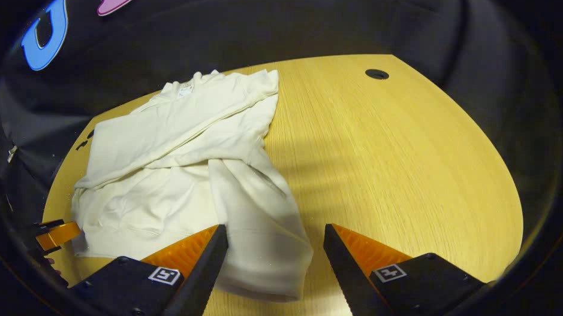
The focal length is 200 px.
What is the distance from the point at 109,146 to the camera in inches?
10.76

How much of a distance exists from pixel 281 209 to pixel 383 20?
54.8 centimetres

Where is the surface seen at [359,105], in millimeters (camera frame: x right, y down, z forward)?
(134, -100, 296)

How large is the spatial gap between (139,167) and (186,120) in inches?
4.98

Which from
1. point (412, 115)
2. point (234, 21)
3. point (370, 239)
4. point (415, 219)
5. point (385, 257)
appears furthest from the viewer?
point (234, 21)

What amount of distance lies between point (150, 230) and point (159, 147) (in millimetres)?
151

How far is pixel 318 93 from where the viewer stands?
33.5 centimetres

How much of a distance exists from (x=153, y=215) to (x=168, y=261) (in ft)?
0.42

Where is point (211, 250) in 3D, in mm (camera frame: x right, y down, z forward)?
(-45, 71, 108)

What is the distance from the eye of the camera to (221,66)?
434mm

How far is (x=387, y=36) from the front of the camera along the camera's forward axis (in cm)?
36.8

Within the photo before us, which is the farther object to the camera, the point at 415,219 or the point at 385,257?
the point at 415,219

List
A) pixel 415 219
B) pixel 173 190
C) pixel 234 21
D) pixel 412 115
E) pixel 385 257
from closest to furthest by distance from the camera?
pixel 385 257
pixel 415 219
pixel 173 190
pixel 412 115
pixel 234 21

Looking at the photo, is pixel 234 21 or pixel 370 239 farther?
pixel 234 21

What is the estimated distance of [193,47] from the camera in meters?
0.36

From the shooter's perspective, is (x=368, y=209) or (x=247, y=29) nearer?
(x=368, y=209)

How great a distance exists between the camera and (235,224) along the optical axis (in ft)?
0.52

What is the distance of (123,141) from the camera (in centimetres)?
28.4

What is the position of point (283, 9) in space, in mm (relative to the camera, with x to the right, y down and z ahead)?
(14, -366, 298)

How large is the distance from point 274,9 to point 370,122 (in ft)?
1.11

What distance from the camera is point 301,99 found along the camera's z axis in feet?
1.08

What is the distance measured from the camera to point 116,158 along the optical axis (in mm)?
258

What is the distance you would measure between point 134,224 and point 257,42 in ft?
1.56
